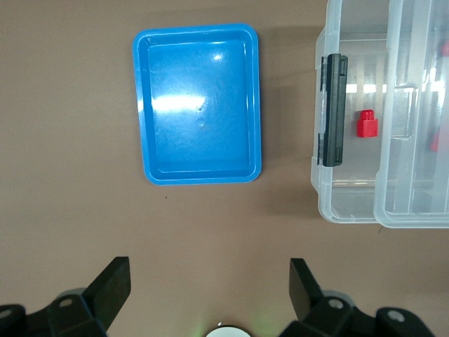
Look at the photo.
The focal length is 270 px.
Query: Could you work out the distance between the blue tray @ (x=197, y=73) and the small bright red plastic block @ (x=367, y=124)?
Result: 37.8 centimetres
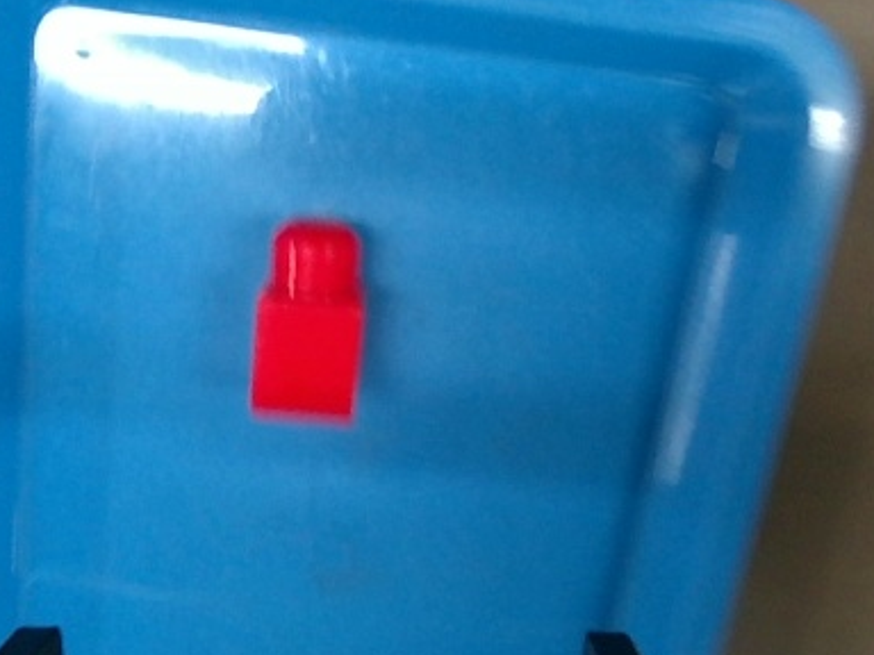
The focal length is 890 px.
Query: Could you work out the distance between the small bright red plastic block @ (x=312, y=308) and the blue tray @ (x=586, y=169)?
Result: 9.7 centimetres
